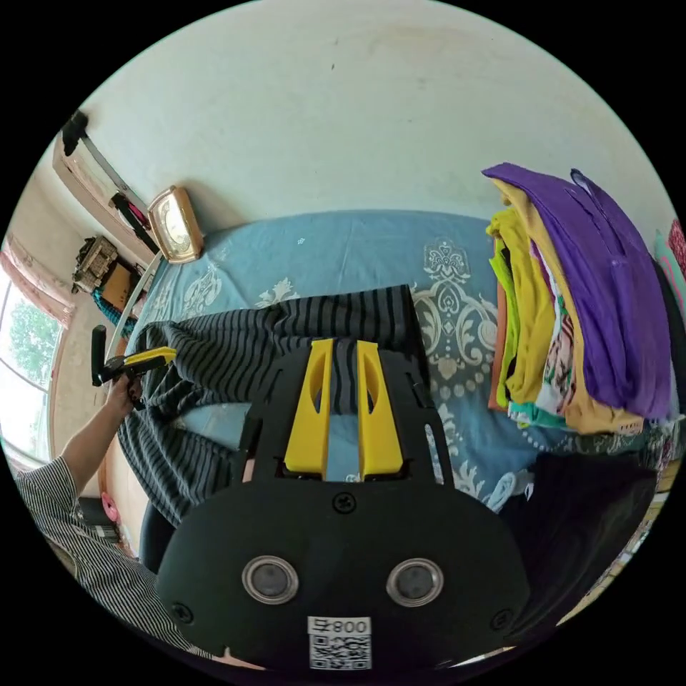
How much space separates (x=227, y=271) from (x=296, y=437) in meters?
0.54

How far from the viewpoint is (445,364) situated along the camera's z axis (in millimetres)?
252

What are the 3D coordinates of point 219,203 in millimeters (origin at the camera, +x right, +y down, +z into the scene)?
(-394, -459, 458)

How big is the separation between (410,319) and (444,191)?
1.003 ft

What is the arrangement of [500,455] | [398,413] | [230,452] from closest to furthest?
[398,413] → [500,455] → [230,452]

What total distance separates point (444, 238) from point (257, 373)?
1.384 ft

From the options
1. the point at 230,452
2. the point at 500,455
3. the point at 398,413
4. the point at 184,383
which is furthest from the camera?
the point at 184,383

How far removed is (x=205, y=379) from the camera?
0.32 meters

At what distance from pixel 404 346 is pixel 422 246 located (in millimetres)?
207

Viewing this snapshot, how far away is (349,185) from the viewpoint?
36.1 cm

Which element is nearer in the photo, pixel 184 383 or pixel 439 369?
pixel 439 369

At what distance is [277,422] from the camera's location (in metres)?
0.07

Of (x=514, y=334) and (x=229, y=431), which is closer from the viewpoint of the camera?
(x=514, y=334)

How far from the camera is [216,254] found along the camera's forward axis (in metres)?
0.51

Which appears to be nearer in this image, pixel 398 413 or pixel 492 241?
pixel 398 413

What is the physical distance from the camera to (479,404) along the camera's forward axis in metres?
0.22

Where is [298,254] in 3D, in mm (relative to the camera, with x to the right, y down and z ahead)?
(-100, -202, 396)

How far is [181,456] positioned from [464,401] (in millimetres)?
501

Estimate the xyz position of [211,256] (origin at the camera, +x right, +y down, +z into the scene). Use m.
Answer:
(-0.425, -0.294, 0.518)

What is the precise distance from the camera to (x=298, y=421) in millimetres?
72

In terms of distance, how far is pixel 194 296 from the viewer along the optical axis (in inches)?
18.72

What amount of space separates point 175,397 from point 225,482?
22.4cm

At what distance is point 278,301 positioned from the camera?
0.37 meters
